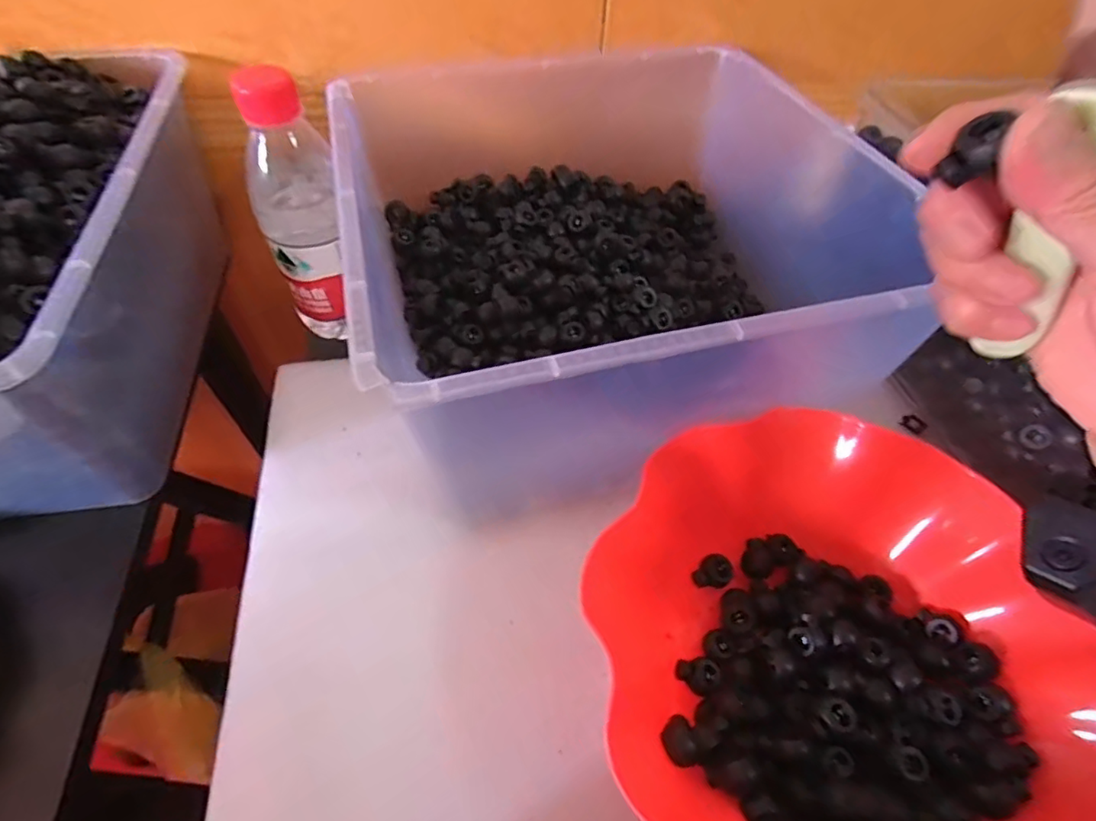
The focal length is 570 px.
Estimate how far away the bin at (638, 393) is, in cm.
35.5
